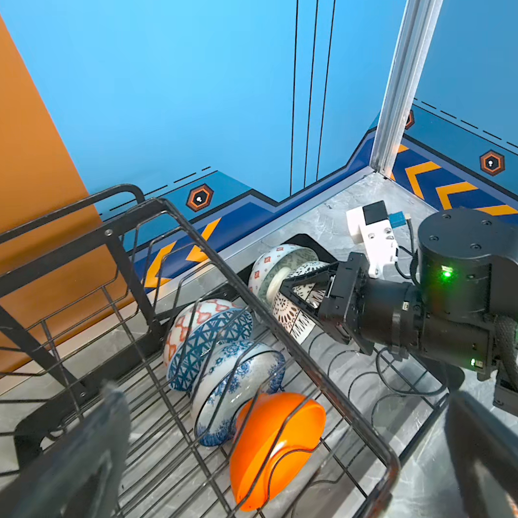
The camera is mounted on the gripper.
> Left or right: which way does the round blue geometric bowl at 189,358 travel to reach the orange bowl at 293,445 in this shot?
right
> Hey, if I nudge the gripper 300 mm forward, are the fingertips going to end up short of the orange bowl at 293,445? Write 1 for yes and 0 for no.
0
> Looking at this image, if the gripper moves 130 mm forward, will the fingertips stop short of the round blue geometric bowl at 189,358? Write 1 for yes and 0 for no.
1
